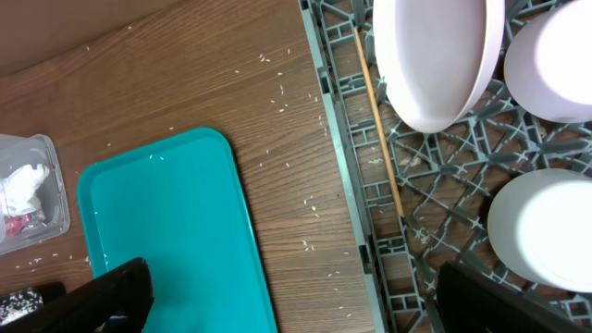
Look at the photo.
> How far does the camera sit from the spot at <215, 126>?
(A) 38.0 inches (B) 18.2 inches
(B)
> How far does the camera sit from the spot at <86, 29>?
(A) 19.6 inches (B) 12.7 inches (C) 8.3 inches
(A)
> How far does the camera sit from the spot at <431, 172>?
(A) 22.7 inches (B) 14.3 inches (C) 5.7 inches (D) 9.0 inches
(B)
